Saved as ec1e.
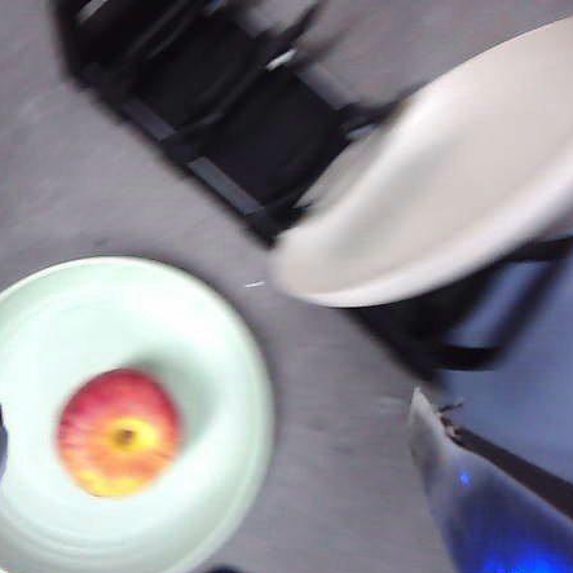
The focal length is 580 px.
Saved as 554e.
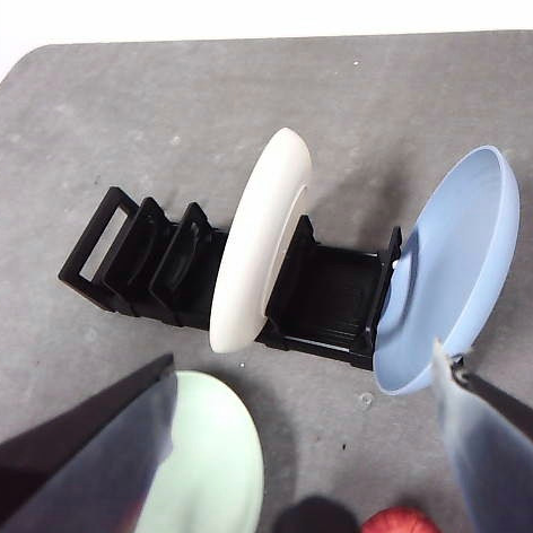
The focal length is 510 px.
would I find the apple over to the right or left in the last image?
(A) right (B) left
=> A
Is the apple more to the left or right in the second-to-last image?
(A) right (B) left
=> B
